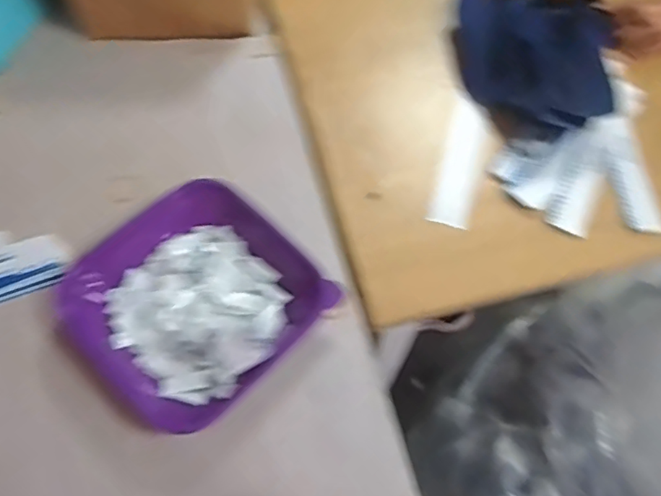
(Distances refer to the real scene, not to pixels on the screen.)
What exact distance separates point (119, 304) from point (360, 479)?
0.827 ft

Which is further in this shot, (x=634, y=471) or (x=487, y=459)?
(x=487, y=459)

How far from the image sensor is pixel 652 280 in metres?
0.917

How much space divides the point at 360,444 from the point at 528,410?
372 mm

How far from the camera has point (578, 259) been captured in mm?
549

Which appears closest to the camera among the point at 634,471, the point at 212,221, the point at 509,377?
the point at 212,221

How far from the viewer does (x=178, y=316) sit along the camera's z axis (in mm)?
478

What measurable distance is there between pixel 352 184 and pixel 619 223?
27.8 centimetres

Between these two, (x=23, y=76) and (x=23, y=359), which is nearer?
(x=23, y=359)

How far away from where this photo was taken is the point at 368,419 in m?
0.466

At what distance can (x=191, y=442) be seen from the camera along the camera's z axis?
0.454 m

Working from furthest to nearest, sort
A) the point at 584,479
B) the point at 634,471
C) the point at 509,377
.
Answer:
the point at 509,377 → the point at 584,479 → the point at 634,471

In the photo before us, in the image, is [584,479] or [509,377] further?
[509,377]

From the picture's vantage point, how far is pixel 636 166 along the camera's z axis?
606 mm

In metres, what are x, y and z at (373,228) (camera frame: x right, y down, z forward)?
(0.044, -0.019, 0.558)

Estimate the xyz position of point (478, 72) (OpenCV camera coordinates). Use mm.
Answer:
(174, -206, 649)

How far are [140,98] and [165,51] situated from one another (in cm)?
7.0

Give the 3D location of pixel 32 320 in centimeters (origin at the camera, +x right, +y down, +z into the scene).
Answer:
(-25.5, 6.2, 48.7)

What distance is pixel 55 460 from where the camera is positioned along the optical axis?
441mm

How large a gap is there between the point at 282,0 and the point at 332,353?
1.527 feet

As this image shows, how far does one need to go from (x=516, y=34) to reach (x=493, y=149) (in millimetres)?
152

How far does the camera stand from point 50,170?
1.907 ft

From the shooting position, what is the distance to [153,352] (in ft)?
1.552
